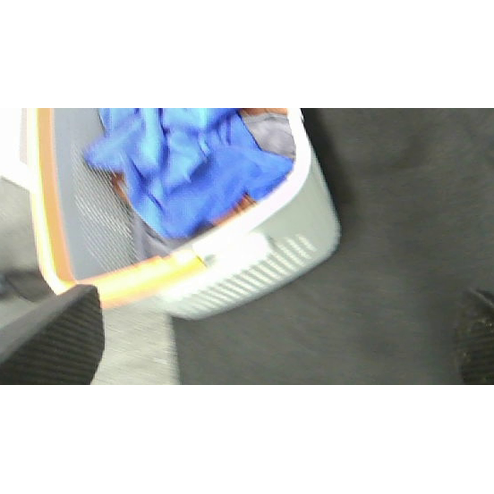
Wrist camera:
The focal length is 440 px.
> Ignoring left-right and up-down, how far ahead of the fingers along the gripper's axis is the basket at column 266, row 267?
About 290 millimetres.
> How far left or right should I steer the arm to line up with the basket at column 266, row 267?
13 millimetres to the left.
